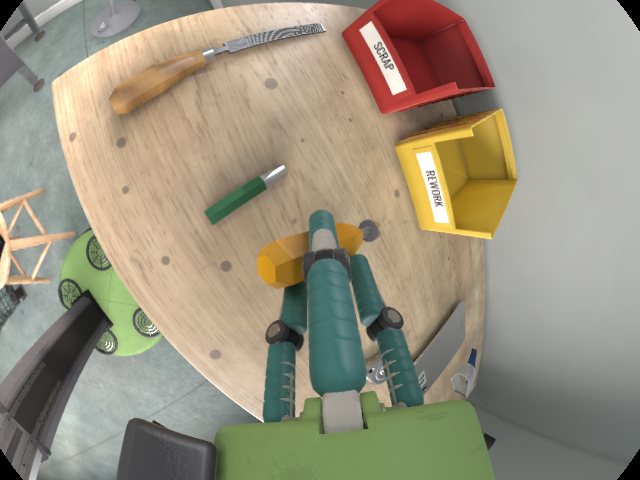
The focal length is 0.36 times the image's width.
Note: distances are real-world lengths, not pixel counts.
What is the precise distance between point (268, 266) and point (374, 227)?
107 mm

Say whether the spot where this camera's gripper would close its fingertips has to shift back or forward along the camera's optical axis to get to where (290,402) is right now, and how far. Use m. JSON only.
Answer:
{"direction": "back", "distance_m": 0.054}

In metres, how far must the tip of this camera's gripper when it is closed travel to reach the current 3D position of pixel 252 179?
0.13

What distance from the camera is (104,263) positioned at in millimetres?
568

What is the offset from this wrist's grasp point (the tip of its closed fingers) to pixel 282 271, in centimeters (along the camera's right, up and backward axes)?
(-2.1, -0.1, 2.7)

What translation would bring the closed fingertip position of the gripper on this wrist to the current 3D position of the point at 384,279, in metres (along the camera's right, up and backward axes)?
(0.089, -0.043, -0.187)

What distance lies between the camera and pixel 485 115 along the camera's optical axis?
246 mm

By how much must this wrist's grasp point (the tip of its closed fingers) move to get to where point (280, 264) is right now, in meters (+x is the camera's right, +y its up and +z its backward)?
(-0.022, 0.002, 0.028)

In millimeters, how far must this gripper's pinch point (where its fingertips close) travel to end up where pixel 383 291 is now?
218

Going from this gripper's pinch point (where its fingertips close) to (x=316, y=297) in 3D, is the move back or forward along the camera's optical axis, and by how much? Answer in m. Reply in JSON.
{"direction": "back", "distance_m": 0.069}

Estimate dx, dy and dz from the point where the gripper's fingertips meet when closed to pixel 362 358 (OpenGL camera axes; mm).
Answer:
(6, -14, 83)

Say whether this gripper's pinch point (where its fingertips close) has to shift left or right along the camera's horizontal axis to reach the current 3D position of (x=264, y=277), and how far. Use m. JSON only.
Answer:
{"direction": "left", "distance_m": 0.031}

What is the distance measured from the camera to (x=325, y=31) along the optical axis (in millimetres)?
222

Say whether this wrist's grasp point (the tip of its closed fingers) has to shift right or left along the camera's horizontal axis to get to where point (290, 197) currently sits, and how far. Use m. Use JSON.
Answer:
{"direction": "left", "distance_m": 0.034}

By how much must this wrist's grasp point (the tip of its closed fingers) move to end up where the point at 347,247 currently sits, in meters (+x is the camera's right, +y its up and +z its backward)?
(0.013, 0.009, -0.011)

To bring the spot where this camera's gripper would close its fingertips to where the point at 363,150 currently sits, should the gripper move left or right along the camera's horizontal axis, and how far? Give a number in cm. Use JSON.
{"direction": "right", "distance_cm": 5.2}

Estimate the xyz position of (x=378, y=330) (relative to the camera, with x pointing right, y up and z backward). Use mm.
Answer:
(28, -44, -104)

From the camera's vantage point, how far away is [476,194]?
36.2 centimetres
